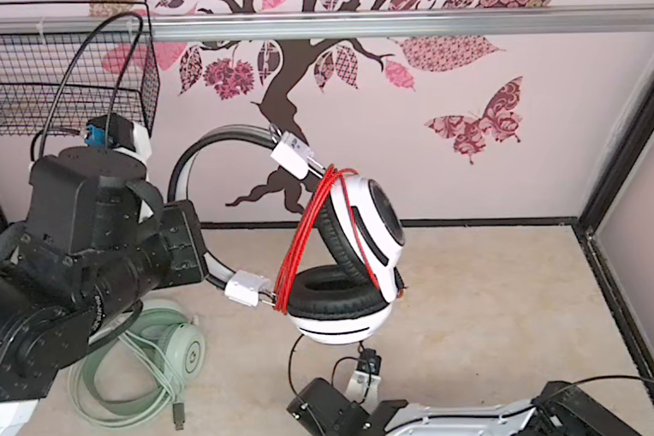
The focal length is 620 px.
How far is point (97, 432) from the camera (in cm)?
95.4
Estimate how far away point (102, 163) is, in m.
0.41
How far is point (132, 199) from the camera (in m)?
0.40
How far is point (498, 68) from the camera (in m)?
1.04
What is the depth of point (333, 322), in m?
0.54
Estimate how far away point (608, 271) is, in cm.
122.7
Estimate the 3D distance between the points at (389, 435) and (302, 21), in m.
0.64
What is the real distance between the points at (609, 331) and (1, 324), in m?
1.03
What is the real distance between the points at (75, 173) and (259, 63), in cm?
71.3
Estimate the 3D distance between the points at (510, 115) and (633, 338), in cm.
46.2
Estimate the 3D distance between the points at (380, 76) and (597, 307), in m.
0.56
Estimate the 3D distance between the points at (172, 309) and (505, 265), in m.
0.62
